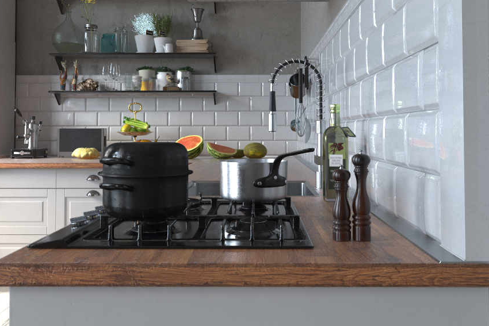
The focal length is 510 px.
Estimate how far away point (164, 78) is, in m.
4.060
